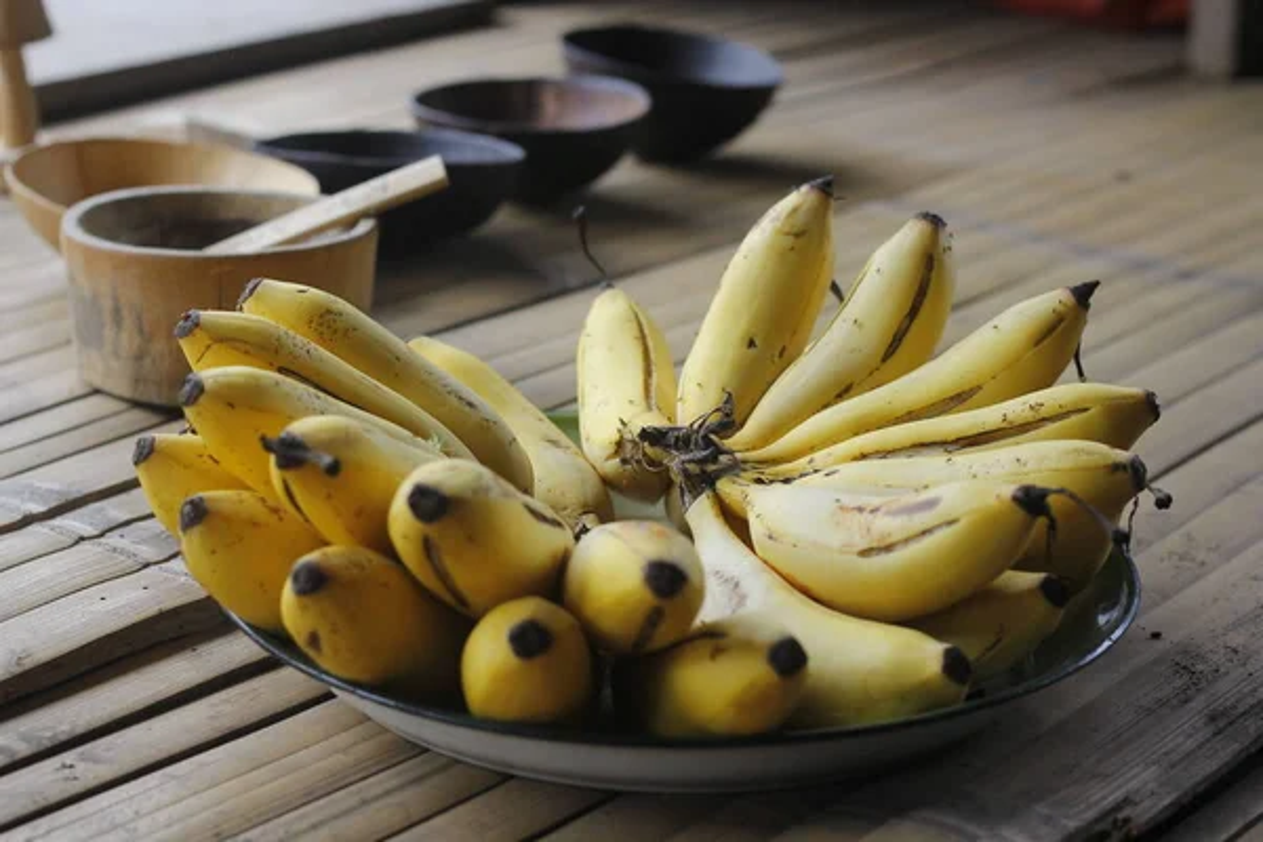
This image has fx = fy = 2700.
Operator: The bunch of bananas at [750, 474] or the black bowl at [398, 148]: which one is nearer the camera?
Robot: The bunch of bananas.
Operator: ok so the light wood bowl at [179, 276] and the small ripe banana at [1021, 466], which one is further away from the camera in this shot
Robot: The light wood bowl.
Operator: distance camera the wooden spoon at [339, 207]
Robot: 110.3 centimeters.
Operator: Which lies at the greater depth: point [232, 683] or point [1125, 142]?
Robot: Point [1125, 142].
Operator: Tell me if point [901, 664] is nearer to the camera than 50 centimeters.
Robot: No.
